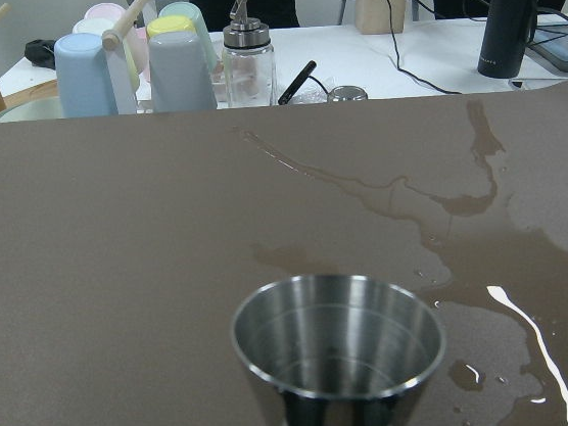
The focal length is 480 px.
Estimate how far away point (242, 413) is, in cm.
21.9
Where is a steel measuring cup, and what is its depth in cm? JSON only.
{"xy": [338, 372], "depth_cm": 20.5}
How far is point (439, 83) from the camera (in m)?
0.820
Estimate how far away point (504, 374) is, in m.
0.232
